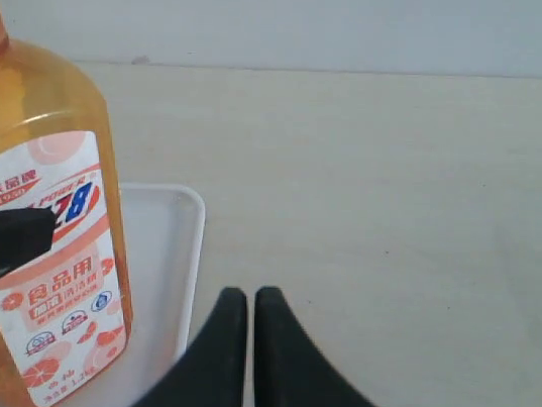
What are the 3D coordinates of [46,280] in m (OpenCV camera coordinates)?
(-0.105, 0.036, 0.234)

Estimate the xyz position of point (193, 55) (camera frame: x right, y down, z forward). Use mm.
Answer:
(-86, -164, 547)

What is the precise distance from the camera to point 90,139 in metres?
0.21

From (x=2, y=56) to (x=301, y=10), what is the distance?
0.37 metres

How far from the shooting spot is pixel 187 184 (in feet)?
1.49

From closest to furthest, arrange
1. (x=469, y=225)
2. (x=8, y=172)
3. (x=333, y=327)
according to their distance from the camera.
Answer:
(x=8, y=172) < (x=333, y=327) < (x=469, y=225)

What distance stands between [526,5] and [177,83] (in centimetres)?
36.3

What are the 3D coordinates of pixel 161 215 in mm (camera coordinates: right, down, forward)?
(-94, 10, 426)

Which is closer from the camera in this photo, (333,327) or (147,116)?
(333,327)

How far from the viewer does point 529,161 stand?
0.47 metres

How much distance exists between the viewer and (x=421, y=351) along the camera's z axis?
1.134 feet

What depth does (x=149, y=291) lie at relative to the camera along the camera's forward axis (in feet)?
1.24

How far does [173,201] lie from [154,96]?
0.525ft

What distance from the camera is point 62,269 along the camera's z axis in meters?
0.24

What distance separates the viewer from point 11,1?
500mm

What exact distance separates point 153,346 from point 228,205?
5.46 inches

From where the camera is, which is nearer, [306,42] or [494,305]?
[494,305]

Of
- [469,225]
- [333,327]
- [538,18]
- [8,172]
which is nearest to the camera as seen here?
[8,172]

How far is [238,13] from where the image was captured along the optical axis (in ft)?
1.66

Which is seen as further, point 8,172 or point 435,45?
point 435,45

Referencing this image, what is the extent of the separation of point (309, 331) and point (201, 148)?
0.22m

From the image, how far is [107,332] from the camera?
0.30m

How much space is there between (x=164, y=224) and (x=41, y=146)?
0.23 metres
